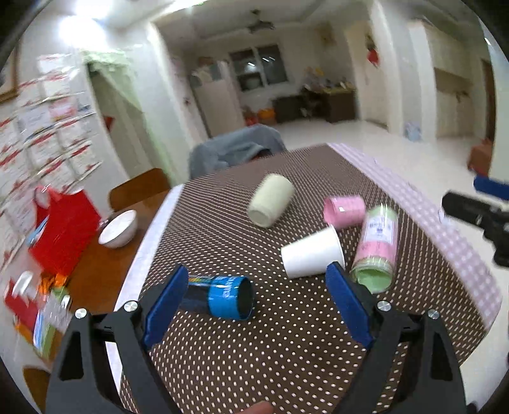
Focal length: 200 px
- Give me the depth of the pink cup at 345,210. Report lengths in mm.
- Maybe 322 mm.
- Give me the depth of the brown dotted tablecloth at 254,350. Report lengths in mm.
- Maybe 219 mm.
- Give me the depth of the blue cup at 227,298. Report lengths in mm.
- Maybe 236 mm.
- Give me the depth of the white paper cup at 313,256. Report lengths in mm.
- Maybe 265 mm.
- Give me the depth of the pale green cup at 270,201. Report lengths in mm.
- Maybe 394 mm.
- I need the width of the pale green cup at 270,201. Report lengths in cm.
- About 7.6 cm.
